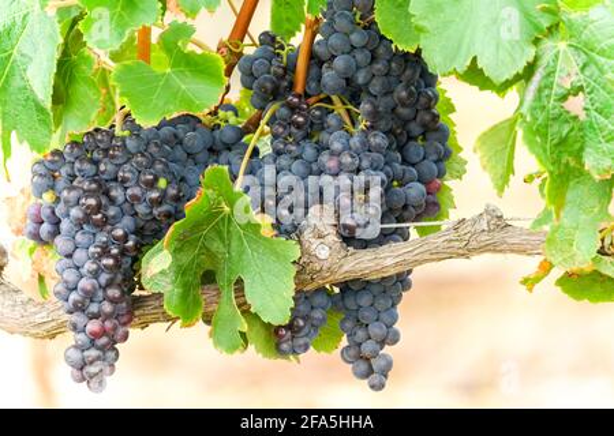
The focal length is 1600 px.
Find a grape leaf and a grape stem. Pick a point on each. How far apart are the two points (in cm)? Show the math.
Grape leaf: at (228, 259), depth: about 107.6 cm
Grape stem: at (254, 143), depth: about 110.1 cm
Gap in the image plane: about 8.1 cm
Depth gap = 110.1 - 107.6 = 2.5 cm
Distance = sqrt(gap in the image plane^2 + depth gap^2) = sqrt(8.1^2 + 2.5^2) = 8.5 cm
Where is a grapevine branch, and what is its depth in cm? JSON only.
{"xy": [306, 53], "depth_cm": 110.3}
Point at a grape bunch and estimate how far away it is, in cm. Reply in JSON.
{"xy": [116, 220], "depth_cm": 107.7}
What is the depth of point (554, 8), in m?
0.972
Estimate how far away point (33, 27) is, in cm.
104.0
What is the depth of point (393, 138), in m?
1.109
